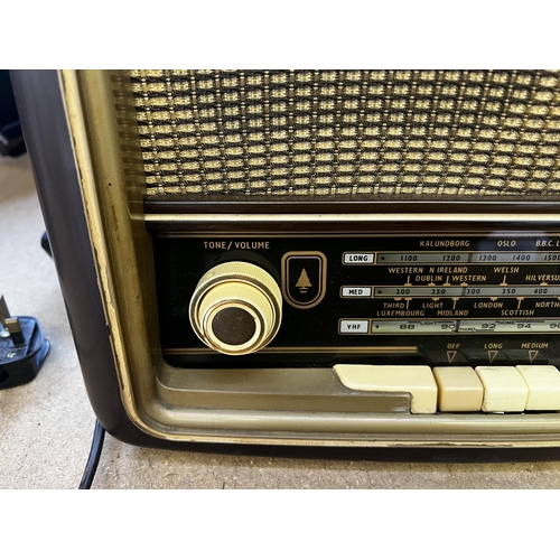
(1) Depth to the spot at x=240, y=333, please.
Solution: 396 mm
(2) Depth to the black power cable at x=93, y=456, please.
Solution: 438 mm
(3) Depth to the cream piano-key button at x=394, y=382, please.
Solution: 421 mm
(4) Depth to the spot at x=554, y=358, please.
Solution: 435 mm
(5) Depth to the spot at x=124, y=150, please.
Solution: 367 mm
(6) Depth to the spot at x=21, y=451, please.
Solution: 445 mm
